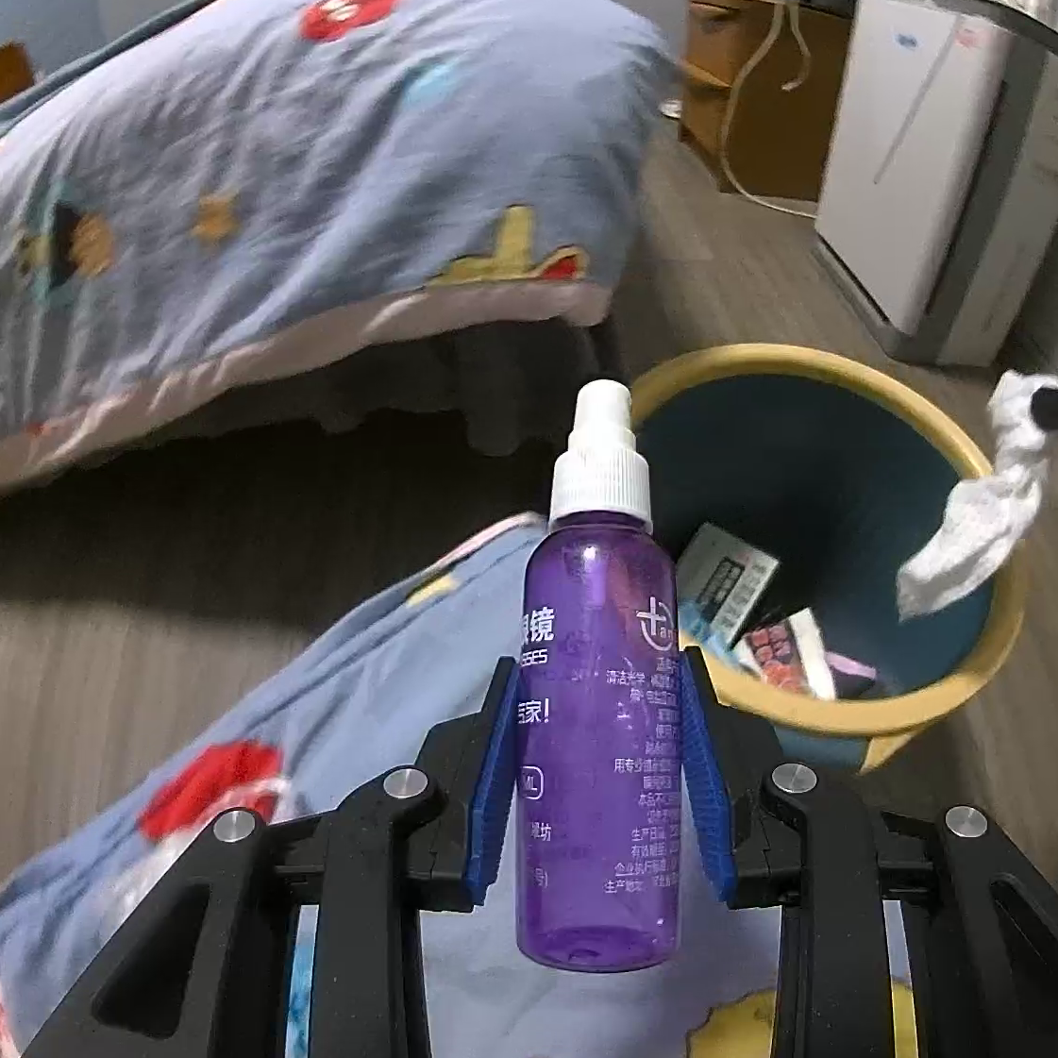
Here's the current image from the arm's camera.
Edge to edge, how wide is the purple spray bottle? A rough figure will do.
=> about 29 mm
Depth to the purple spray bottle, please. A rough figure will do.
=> about 98 mm
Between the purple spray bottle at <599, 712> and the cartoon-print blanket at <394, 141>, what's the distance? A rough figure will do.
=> about 308 mm
